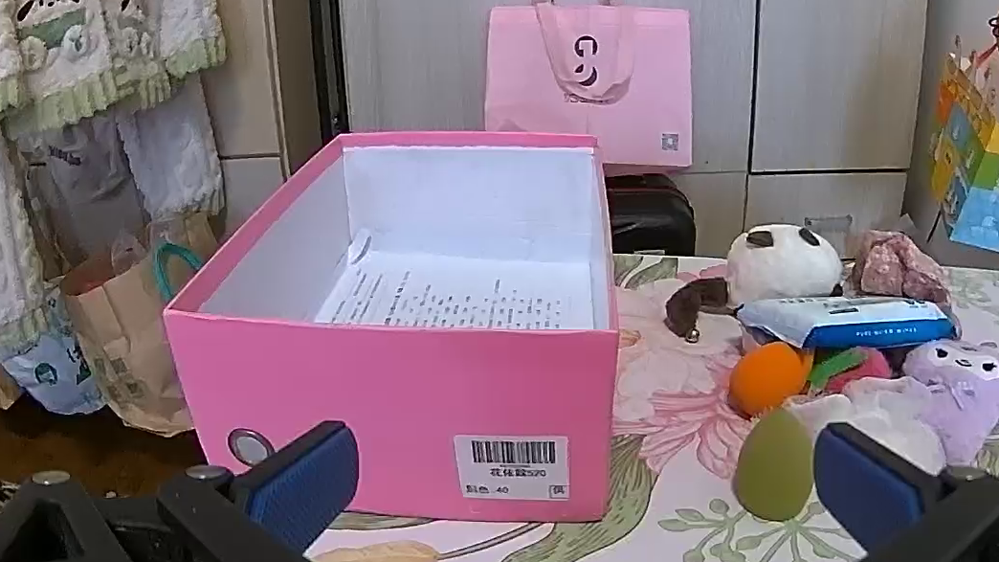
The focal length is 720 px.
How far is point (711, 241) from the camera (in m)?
1.31
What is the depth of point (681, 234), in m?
1.05
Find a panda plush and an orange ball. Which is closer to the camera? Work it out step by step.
Panda plush: at (774, 260), depth ≈ 47.3 cm
Orange ball: at (774, 372), depth ≈ 38.1 cm
Compare the depths: 38.1 < 47.3
Answer: orange ball
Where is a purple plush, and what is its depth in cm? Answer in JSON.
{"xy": [971, 386], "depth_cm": 36.2}
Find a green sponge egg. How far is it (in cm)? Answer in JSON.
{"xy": [774, 472], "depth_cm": 32.0}
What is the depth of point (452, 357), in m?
0.28
